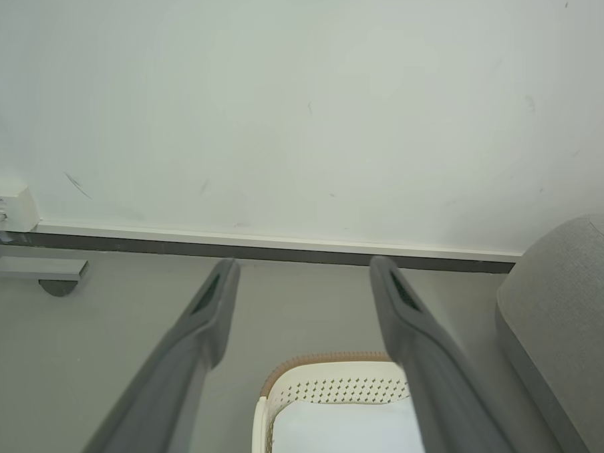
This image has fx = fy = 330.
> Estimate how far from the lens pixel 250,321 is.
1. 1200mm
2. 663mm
2
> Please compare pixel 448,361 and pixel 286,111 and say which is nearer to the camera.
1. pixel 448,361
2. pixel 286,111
1
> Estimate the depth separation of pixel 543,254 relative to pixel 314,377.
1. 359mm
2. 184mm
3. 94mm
3
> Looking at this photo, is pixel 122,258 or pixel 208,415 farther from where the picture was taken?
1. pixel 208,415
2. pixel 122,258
2
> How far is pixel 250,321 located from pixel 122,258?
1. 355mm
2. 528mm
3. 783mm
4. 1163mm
1
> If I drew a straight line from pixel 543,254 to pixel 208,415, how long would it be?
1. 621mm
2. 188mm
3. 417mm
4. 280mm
1
